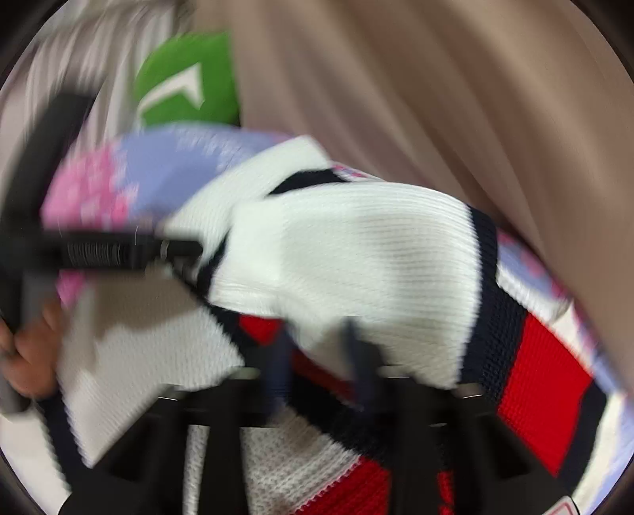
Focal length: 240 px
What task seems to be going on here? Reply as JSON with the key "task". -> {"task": "handling a knitted garment, possibly to fold or arrange it"}
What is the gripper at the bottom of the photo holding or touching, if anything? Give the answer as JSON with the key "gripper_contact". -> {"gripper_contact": "it is at a knitted fabric item, with its jaws over or against the cloth"}
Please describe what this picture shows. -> A black gripper reaches over a white, navy and red knitted item, with another black tool and part of a hand at the left, and patterned lavender and pink fabric, a green item and beige cloth behind.
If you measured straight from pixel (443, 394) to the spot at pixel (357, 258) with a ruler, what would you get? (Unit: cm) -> 9.2 cm
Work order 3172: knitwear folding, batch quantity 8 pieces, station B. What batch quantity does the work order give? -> The batch quantity is 8 pieces.
